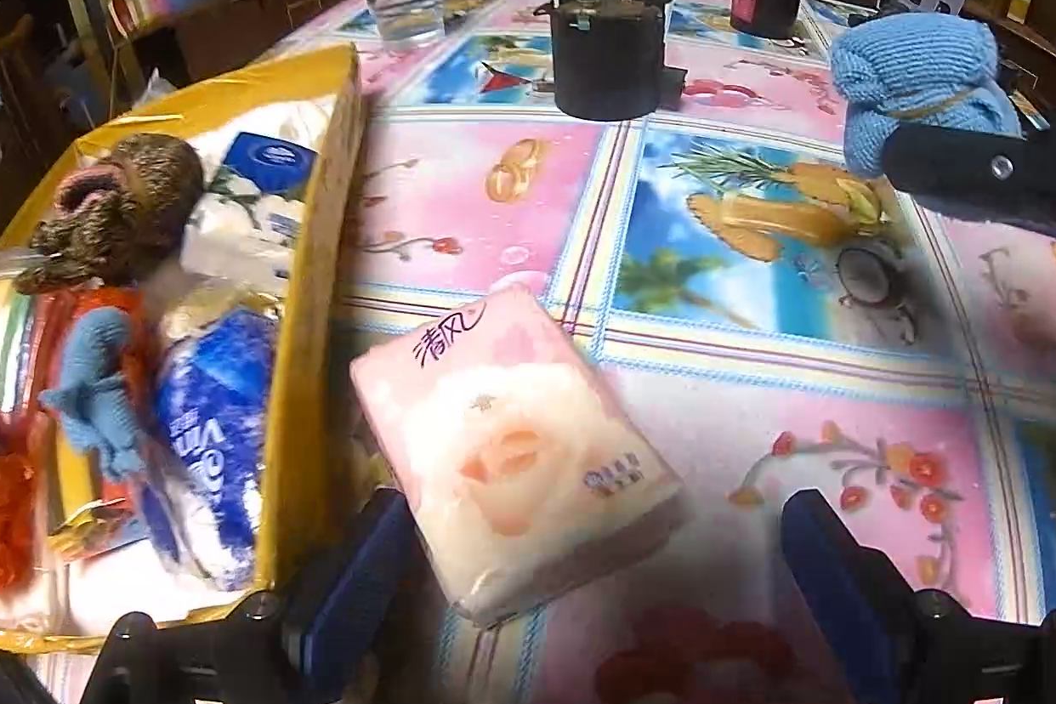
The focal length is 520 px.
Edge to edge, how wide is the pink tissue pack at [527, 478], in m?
Probably around 0.053 m.
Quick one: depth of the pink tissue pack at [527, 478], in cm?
11.0 cm from the camera.
